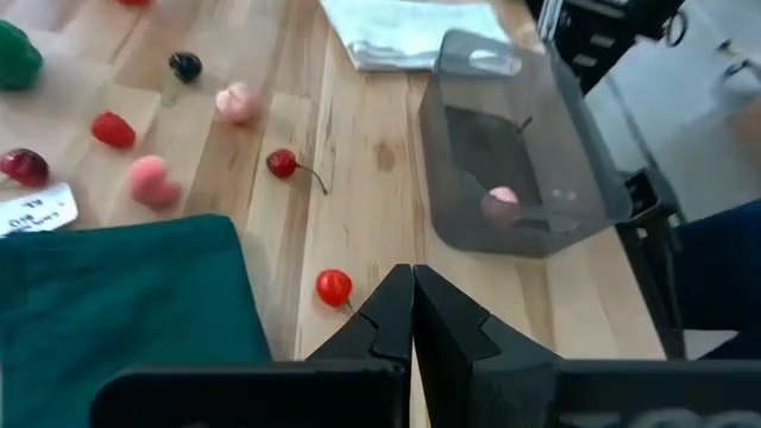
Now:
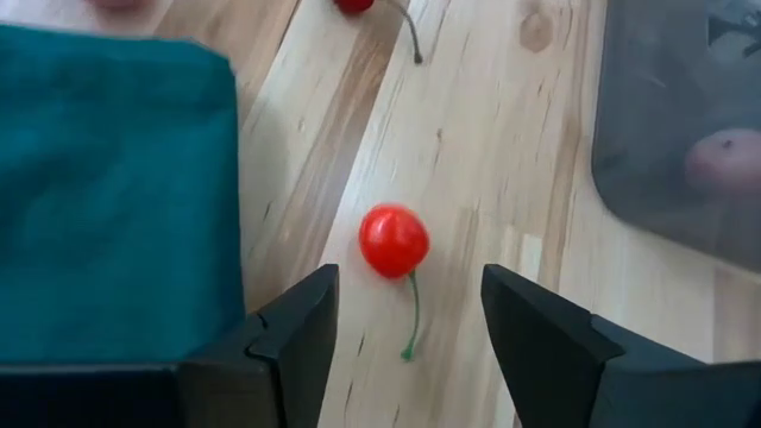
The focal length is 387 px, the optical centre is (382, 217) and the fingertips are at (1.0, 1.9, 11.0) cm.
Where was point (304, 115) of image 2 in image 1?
[272, 236]
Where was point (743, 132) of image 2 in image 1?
[500, 188]
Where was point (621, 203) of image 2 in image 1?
[453, 240]
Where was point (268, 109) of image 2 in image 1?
[253, 237]
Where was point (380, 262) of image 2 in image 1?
[329, 299]
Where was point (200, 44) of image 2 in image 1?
[212, 213]
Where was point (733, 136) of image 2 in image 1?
[496, 191]
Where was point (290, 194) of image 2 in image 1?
[274, 279]
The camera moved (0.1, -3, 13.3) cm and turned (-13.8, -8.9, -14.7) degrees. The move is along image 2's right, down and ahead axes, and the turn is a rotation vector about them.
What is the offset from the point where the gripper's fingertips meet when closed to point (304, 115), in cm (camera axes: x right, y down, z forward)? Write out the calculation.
Same point in image 1: (272, 236)
Lens distortion: small
Corrected for the turn = (272, 236) rotated by (13.8, 8.9, 14.7) degrees = (343, 123)
Disparity in x = 343 - 304 = 39 px
Pixels from centre = 343 - 382 = -39 px
Depth = (focal length × move right - pixels from centre × move ahead) / disparity = (387 × 0.1 - (-39) × 13.3) / 39 = (38.7 - (-518.7)) / 39 = 557.4 / 39 = 14.3 cm
Right of the camera = (x - centre x) × depth / focal length = (304 - 382) × 14.3 / 387 = -2.9 cm
Down from the camera = (y - centre y) × depth / focal length = (115 - 217) × 14.3 / 387 = -3.8 cm
From the fingertips = (right, down, depth) - fingertips = (-2.9, -3.8, 14.3) - (1.0, 1.9, 11.0) = (-3.9, -5.7, 3.3) cm
Between the fingers? no
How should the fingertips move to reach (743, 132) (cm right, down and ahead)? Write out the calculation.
Same point in image 1: (500, 188)
Lens distortion: small
Corrected for the turn = (500, 188) rotated by (13.8, 8.9, 14.7) degrees = (592, 130)
Disparity in x = 592 - 743 = -151 px
Pixels from centre = 592 - 382 = 210 px
Depth = (focal length × move right - pixels from centre × move ahead) / disparity = (387 × 0.1 - 210 × 13.3) / (-151) = (38.7 - 2793) / (-151) = -2754.3 / (-151) = 18.2 cm
Right of the camera ≈ 17.2 cm
Down from the camera ≈ -4.1 cm
From the fingertips = (right, down, depth) - fingertips = (17.2, -4.1, 18.2) - (1.0, 1.9, 11.0) = (16.2, -6.0, 7.2) cm
Between the fingers? no
